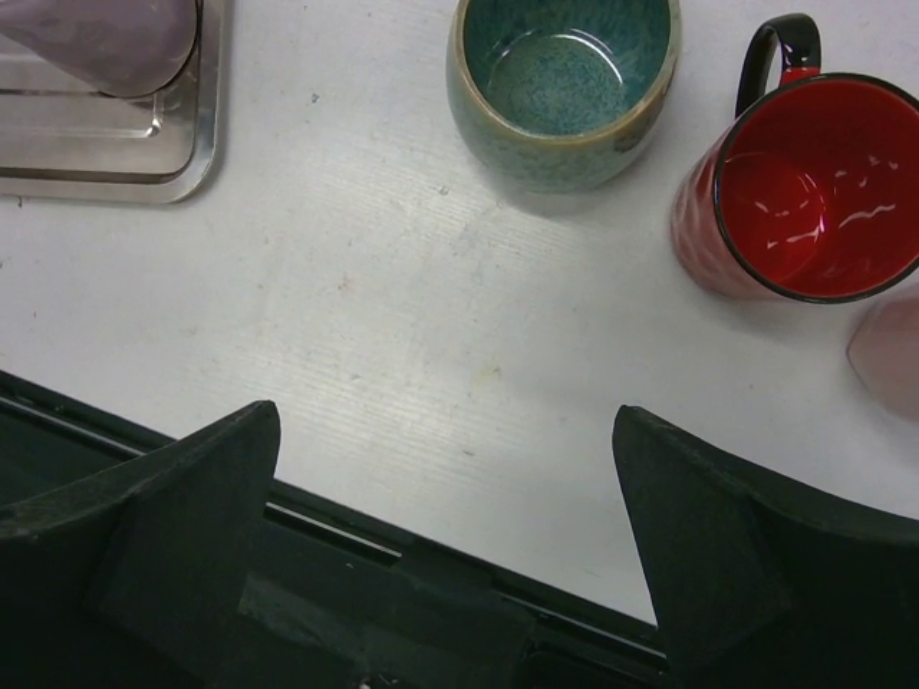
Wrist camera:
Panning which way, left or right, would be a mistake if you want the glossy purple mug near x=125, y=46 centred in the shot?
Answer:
right
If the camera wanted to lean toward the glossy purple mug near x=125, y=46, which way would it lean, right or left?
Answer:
left
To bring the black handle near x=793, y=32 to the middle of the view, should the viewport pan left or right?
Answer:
right
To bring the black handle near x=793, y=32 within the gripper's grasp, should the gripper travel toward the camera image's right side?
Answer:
yes
